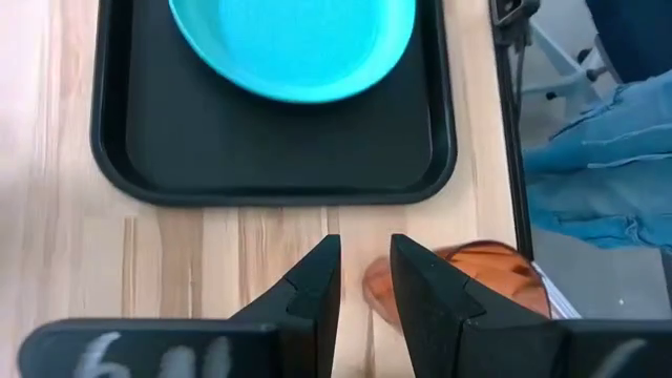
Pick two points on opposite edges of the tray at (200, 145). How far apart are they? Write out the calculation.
True size ≈ 36.0 cm
Edges: (93, 102), (450, 102)
Apparent size = 450 - 93 = 357 px
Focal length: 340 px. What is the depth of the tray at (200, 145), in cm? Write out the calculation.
Depth = focal length × true size / apparent size = 340 × 36.0 / 357 = 34.3 cm
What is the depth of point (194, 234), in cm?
32.3
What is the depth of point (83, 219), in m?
0.302
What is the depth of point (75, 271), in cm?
29.4
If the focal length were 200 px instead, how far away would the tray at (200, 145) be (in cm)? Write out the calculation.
Depth = focal length × true size / apparent size = 200 × 36.0 / 357 = 20.2 cm
